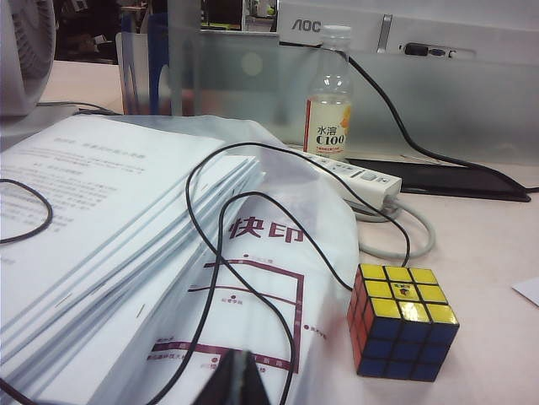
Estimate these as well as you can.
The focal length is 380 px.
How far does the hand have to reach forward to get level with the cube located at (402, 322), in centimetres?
11.7 cm
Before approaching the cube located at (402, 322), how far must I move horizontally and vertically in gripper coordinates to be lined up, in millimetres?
right 89 mm, down 109 mm
